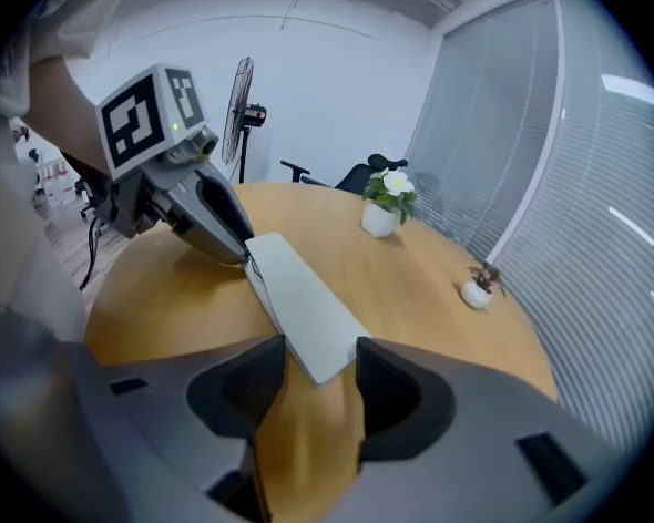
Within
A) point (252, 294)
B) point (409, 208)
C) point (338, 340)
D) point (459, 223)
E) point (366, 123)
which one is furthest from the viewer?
point (366, 123)

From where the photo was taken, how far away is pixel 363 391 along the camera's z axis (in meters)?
0.083

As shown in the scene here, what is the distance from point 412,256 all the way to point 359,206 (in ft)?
0.954

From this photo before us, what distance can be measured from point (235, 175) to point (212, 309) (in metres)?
1.624

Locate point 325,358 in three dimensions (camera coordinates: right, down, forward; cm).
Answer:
(-0.1, 7.7, 12.3)

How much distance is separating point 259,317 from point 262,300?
0.052 feet

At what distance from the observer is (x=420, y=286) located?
0.896ft

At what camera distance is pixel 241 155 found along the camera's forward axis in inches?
41.78

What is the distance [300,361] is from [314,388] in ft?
0.076

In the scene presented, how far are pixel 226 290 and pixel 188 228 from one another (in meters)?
0.072

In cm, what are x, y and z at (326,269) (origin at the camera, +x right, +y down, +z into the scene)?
(-0.1, 1.2, 23.3)

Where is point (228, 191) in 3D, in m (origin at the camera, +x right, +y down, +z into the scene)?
(-0.113, -0.081, 0.166)

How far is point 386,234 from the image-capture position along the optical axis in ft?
1.260

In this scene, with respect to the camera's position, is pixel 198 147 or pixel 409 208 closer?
pixel 198 147

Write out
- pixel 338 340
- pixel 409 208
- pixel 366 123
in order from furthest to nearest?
pixel 366 123, pixel 409 208, pixel 338 340

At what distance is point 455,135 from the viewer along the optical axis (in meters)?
0.726

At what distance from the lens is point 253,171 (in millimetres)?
1411

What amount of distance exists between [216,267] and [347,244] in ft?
0.729

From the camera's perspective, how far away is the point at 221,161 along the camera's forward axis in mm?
1246

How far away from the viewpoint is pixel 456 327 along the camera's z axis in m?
0.212

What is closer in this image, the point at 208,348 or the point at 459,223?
the point at 208,348

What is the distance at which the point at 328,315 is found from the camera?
153 millimetres
